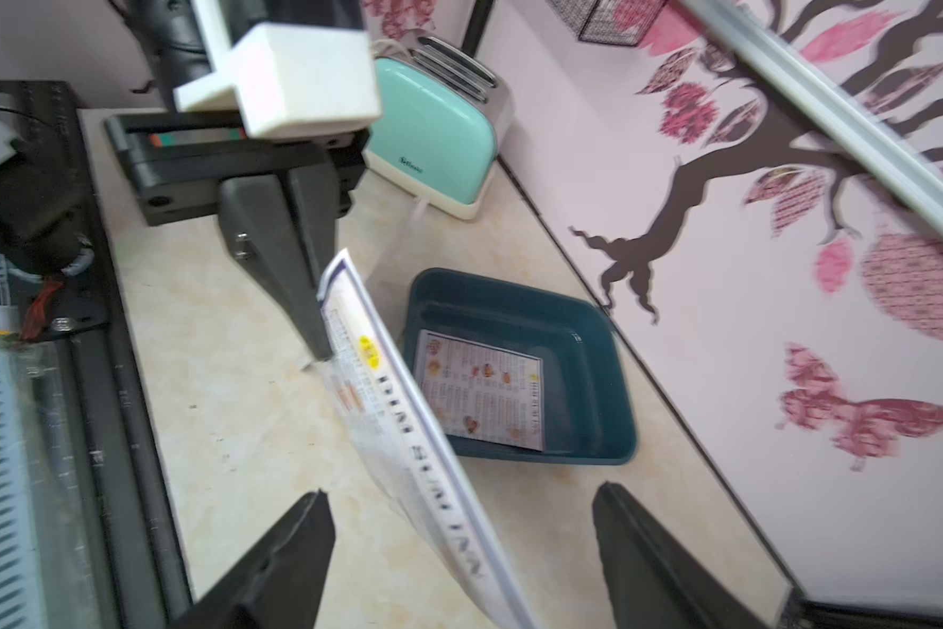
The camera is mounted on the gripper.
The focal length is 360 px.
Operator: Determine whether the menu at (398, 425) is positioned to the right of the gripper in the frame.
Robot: nope
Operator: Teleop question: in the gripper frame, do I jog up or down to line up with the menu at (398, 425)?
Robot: down
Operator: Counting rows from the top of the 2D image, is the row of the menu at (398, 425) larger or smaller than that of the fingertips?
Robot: smaller
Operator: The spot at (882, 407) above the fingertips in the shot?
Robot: yep
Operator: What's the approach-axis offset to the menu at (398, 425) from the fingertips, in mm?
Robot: 51 millimetres
